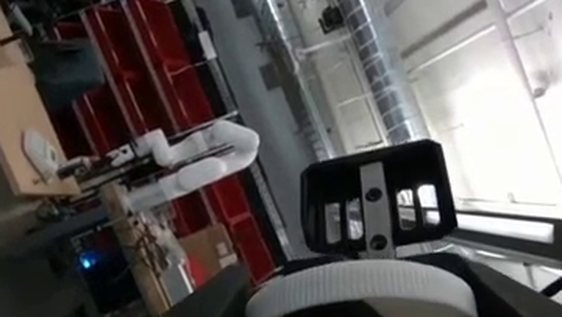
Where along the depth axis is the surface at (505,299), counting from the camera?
0.3 feet
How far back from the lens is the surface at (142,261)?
6.6 feet
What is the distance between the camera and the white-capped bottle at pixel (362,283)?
0.3 feet
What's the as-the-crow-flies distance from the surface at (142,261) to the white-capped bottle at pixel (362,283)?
6.7 feet
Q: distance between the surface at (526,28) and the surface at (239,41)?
9.2 feet
